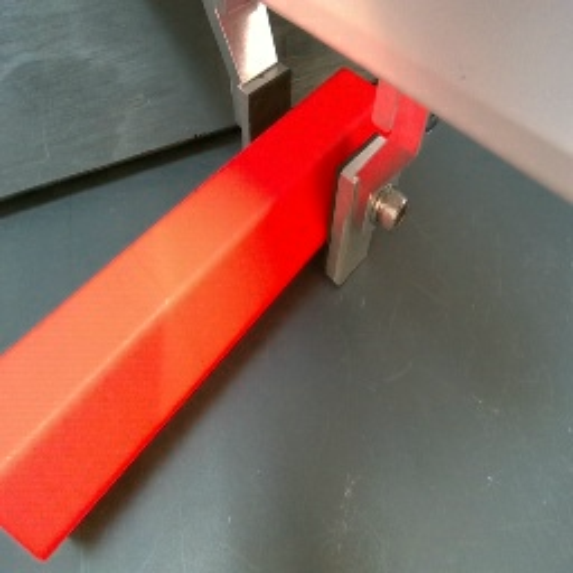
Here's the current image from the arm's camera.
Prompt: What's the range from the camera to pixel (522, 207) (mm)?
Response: Pixel (522, 207) sits about 156 mm away.

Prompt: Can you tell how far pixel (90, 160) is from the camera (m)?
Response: Its depth is about 0.157 m.

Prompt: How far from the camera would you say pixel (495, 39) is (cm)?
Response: I'd estimate 5.4 cm.

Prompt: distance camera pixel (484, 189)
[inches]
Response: It's about 6.3 in away.

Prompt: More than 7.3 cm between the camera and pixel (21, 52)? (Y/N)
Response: Y

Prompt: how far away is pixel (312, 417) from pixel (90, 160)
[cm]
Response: roughly 12.9 cm

